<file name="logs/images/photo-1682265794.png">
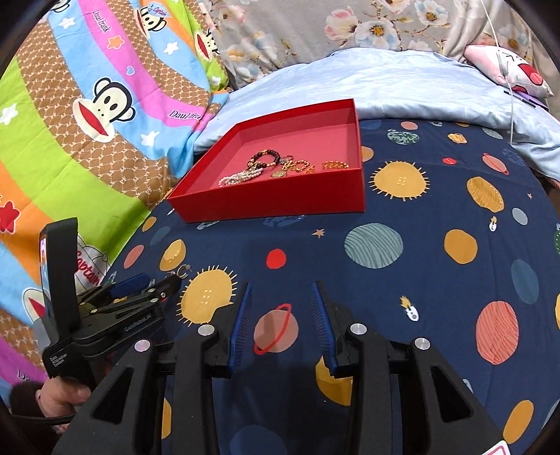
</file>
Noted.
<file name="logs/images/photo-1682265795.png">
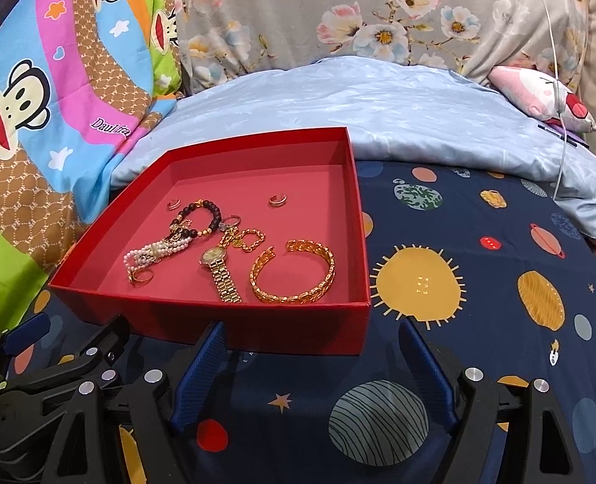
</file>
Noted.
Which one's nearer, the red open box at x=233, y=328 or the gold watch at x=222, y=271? the red open box
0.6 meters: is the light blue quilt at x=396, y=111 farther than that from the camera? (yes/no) no
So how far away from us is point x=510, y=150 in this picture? 0.261 meters
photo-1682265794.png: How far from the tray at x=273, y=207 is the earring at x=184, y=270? 0.124 meters
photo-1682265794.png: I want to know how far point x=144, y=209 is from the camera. 0.381 meters
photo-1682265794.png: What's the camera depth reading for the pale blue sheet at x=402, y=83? 0.376 meters
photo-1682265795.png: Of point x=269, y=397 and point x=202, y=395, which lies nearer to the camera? point x=202, y=395
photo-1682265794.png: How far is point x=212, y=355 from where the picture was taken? 0.067 meters
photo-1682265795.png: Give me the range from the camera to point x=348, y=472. 0.083 meters
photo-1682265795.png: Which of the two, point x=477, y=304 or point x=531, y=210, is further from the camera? point x=531, y=210
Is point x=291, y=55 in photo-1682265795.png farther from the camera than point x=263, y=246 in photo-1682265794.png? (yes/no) yes
